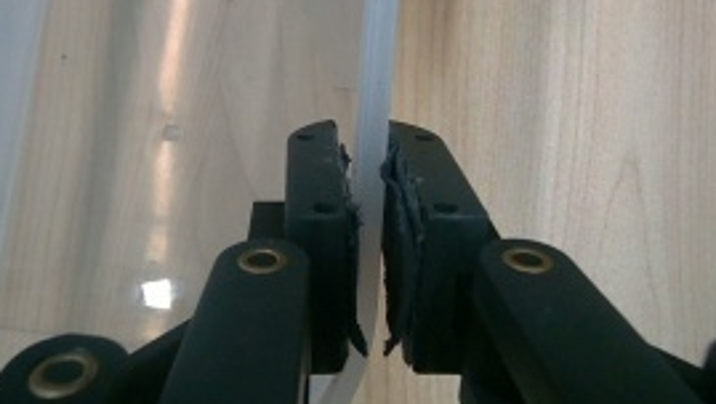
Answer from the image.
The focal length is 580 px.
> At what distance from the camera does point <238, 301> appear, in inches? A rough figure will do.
From where the picture was taken, point <238, 301> is about 3 inches away.
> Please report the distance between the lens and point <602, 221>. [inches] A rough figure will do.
The distance between the camera and point <602, 221> comes out to 7 inches.
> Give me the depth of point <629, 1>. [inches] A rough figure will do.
The camera depth at point <629, 1> is 8 inches.
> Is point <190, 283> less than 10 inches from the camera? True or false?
true
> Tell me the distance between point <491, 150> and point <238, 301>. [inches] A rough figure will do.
The Euclidean distance from point <491, 150> to point <238, 301> measures 5 inches.
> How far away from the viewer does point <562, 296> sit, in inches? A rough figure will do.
The photo places point <562, 296> at a depth of 3 inches.
